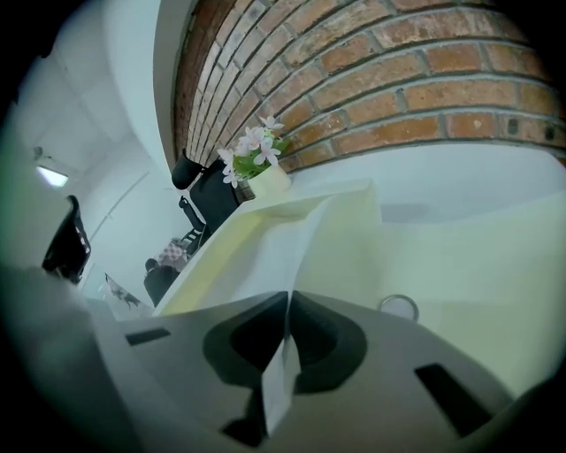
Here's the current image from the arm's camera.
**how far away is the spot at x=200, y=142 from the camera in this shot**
66 cm

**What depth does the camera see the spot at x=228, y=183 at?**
70 cm

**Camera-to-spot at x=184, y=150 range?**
59 cm

